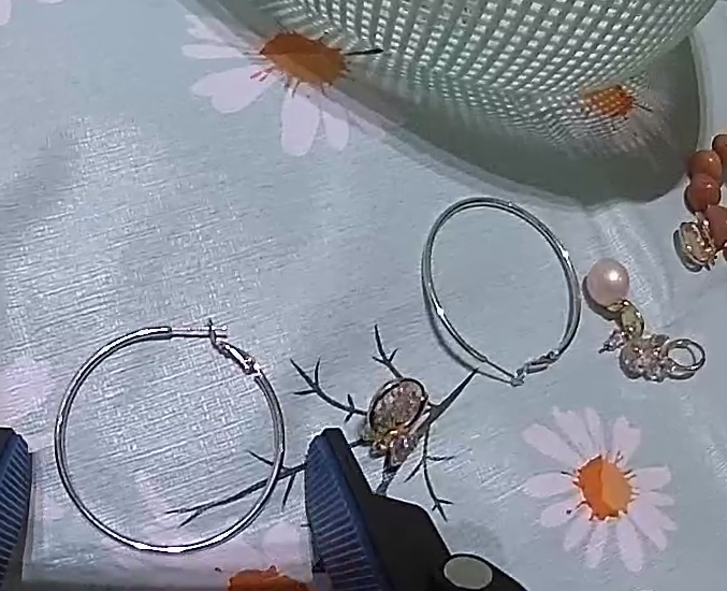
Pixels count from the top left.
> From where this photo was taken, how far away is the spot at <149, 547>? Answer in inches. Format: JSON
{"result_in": 4.1}
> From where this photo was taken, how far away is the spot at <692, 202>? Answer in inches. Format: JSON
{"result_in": 7.7}
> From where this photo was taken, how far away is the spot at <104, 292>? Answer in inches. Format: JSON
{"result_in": 4.8}
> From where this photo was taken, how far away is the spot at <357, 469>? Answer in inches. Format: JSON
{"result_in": 4.2}
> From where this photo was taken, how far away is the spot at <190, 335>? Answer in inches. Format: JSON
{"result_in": 4.9}
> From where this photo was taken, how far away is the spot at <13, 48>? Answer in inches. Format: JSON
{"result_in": 5.6}
